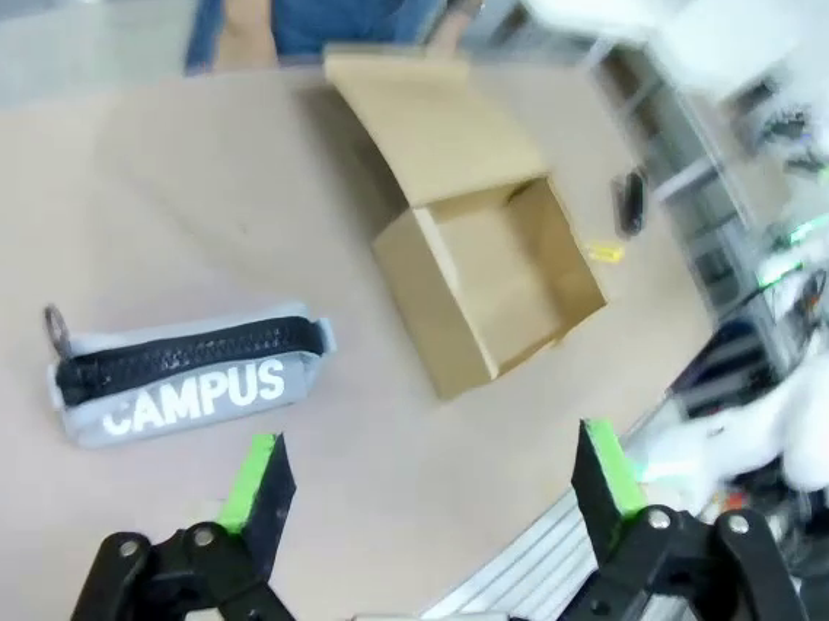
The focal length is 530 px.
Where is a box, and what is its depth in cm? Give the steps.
Pixel: (487, 271)
Edge pixels: (392, 54), (525, 358)
Size in the image = sqrt((525 - 392)^2 + (358 - 54)^2) = 332 px
True size: about 39.5 cm
Distance = focal length * true size / size in the image = 530 * 39.5 / 332 = 63.1 cm
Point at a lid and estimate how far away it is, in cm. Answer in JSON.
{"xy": [448, 140], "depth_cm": 55.8}
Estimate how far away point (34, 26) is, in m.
1.27
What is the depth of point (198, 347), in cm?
33.8
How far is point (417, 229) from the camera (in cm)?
49.2
